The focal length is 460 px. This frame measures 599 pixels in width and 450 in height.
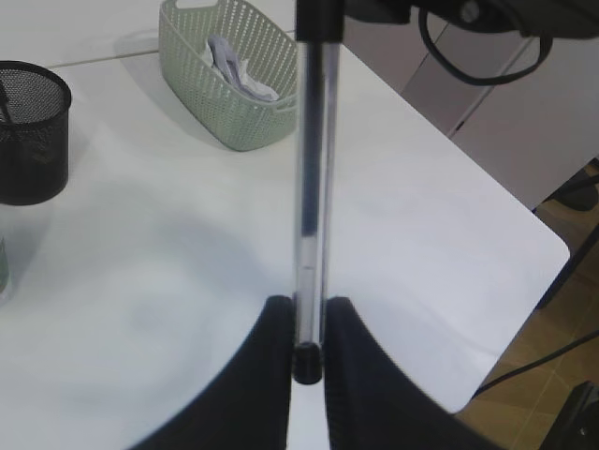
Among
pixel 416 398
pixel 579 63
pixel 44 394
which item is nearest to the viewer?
pixel 416 398

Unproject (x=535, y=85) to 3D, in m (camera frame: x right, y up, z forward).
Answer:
(0.815, 0.428, 1.607)

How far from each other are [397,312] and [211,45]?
15.51 inches

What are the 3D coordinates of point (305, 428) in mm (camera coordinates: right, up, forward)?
(5, -191, 404)

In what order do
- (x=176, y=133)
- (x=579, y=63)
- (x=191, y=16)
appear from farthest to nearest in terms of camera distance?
(x=579, y=63)
(x=191, y=16)
(x=176, y=133)

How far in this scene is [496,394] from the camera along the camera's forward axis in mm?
1560

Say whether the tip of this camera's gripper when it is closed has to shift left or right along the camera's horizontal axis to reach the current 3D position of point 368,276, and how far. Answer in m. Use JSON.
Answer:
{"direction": "right", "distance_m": 0.078}

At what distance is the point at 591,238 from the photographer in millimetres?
1787

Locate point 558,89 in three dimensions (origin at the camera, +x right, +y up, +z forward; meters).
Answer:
(0.869, 0.404, 1.564)

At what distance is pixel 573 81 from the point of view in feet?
5.00

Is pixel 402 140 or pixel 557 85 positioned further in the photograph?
pixel 557 85

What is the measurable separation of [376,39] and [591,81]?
863mm

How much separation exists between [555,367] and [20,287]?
1862 millimetres

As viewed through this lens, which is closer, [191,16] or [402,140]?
[191,16]

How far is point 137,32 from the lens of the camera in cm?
67.4

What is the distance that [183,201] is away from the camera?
1.677 feet

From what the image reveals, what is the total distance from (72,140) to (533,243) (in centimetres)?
65.1

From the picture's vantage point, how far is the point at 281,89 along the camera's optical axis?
2.164 ft

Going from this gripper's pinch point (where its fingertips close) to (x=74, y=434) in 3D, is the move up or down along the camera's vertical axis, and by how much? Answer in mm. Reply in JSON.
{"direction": "down", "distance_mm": 133}

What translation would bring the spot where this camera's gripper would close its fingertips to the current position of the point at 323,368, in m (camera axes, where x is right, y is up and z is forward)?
(0.004, -0.010, 0.002)

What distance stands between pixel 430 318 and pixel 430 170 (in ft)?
0.90

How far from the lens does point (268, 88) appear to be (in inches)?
26.13

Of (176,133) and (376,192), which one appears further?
(376,192)

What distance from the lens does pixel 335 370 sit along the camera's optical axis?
0.09 m

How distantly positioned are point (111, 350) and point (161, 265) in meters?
0.09

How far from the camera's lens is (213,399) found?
7.4 centimetres

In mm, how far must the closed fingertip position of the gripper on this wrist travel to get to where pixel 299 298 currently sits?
9
